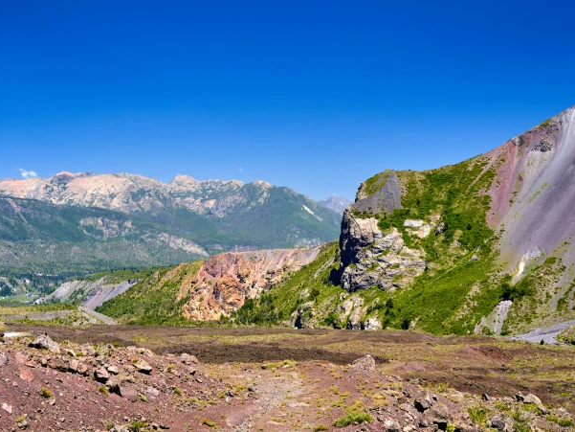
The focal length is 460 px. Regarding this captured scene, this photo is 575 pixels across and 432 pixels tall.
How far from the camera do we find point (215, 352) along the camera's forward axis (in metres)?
65.1

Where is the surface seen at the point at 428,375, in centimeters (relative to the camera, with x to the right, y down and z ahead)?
(1602, 1834, 5364)

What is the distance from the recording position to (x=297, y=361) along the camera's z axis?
54.9 meters

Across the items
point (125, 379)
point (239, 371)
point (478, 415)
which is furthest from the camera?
point (239, 371)

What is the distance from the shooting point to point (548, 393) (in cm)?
4806

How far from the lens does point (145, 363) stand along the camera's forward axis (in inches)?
1211

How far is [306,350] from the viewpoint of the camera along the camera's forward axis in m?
69.7

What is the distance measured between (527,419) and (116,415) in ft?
89.6

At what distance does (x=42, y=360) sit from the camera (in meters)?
24.0

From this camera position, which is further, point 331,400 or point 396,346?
point 396,346

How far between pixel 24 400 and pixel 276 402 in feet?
60.2

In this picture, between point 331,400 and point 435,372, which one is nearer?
point 331,400

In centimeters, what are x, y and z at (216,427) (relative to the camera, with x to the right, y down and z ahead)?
(-413, 1229, 2630)

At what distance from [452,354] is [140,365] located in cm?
5365

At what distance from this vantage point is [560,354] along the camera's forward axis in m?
70.0

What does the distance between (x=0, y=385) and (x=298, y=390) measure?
23.6 metres

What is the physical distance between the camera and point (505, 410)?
35.4 m

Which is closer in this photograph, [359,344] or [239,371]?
[239,371]

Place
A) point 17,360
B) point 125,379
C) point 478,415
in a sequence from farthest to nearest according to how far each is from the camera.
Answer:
point 478,415 > point 125,379 > point 17,360

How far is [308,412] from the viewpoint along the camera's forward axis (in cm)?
3076

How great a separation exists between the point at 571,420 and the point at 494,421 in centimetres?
839

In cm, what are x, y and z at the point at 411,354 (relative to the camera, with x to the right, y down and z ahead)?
(1839, 2084, 6955)

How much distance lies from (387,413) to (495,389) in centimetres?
2512
